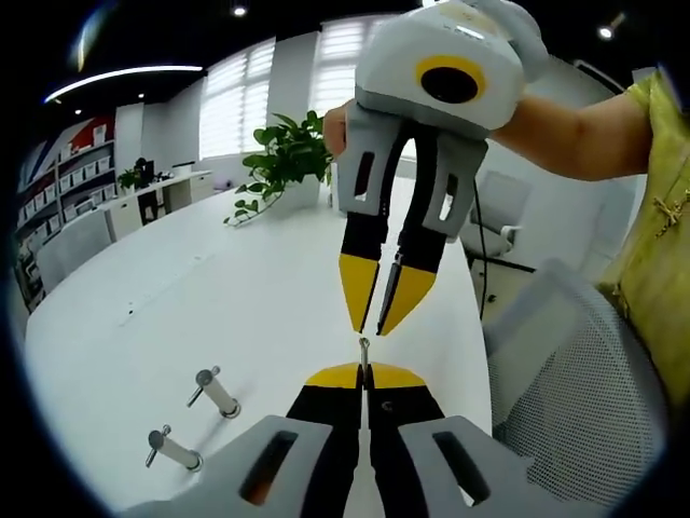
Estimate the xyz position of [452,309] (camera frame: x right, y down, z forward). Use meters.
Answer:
(0.152, 0.077, 0.356)

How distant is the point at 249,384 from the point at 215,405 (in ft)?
0.169

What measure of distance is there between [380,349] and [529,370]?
206mm

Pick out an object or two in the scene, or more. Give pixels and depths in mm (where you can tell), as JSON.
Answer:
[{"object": "thin cotter pin", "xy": [363, 348]}, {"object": "potted plant", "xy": [286, 162], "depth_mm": 655}]

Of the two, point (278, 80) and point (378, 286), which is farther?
point (278, 80)

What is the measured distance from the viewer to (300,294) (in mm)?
369

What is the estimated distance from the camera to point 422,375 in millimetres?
244

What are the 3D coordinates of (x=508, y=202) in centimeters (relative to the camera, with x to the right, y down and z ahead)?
(112.6, -46.7, 144.7)

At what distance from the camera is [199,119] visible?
2635mm

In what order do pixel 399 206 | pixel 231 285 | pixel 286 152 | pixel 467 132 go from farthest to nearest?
pixel 399 206 → pixel 286 152 → pixel 231 285 → pixel 467 132

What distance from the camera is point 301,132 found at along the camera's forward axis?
69.1 centimetres

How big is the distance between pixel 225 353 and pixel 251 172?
0.586m

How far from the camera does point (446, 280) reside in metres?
0.434

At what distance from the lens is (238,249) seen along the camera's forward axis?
1.612 ft

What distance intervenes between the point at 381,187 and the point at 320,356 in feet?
0.740

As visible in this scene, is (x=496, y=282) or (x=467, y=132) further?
(x=496, y=282)

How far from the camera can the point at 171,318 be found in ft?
0.885

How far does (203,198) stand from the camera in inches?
97.66
